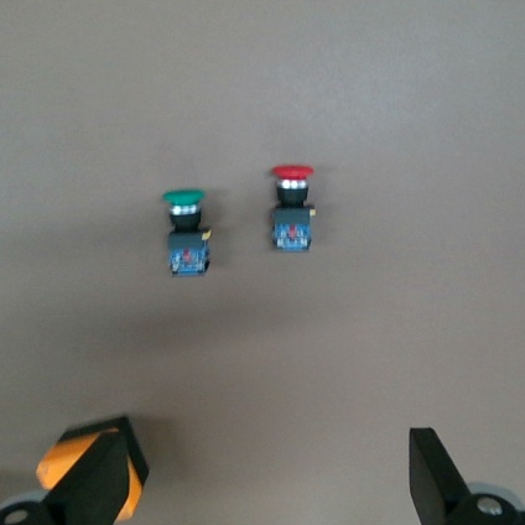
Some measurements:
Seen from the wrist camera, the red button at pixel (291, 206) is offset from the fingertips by 0.6 centimetres right.
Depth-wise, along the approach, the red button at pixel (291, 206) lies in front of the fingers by 29.6 centimetres.
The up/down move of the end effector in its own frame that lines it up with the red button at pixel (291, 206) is 7.9 centimetres up.
